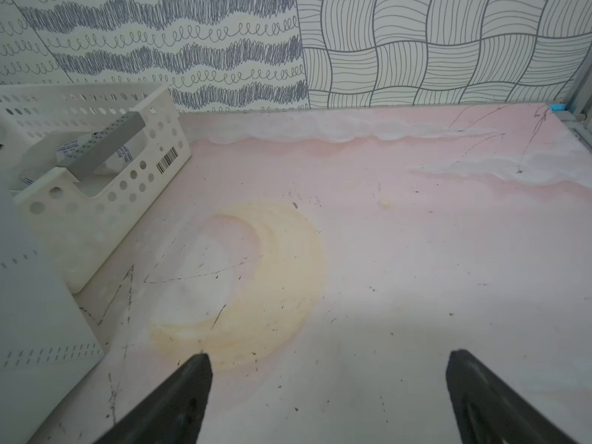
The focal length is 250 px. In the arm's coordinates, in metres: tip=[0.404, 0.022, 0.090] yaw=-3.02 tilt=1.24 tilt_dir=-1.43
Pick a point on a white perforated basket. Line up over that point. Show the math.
White perforated basket: at (82, 224)
Going straight down, the gripper lands at: (336, 409)
Offset right in the picture ≈ -0.204 m
Offset up in the picture ≈ 0.111 m
Picture right, in the arm's axes = (cos(yaw), sin(yaw)) = (cos(-3.02), sin(-3.02)) = (-0.993, -0.121)
Picture up, in the arm's axes = (-sin(yaw), cos(yaw)) = (0.121, -0.993)
Move = offset right * picture right + offset up * picture up = -0.204 * (-0.993, -0.121) + 0.111 * (0.121, -0.993) = (0.216, -0.086) m
New position = tip + move = (0.404, 0.022) + (0.216, -0.086) = (0.620, -0.064) m
Length of the move = sqrt(0.216^2 + (-0.086)^2) = 0.232 m
Lined up already (within 0.02 m)? 0.232 >= 0.02, so no
